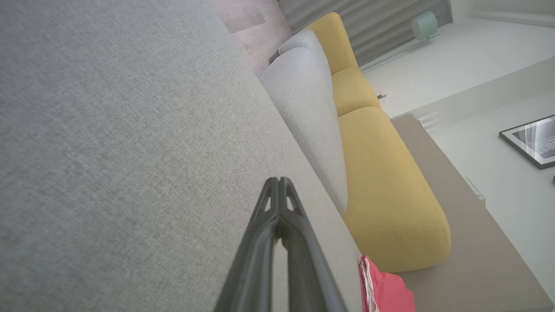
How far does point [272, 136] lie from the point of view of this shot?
Roughly 32.6 centimeters.
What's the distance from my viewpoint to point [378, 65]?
Roughly 310.6 centimeters.
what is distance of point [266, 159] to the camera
Roughly 28.1 centimeters.
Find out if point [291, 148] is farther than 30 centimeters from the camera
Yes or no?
Yes.
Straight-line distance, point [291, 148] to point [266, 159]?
Roughly 12.0 centimeters.
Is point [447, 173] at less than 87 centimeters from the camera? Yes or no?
No.
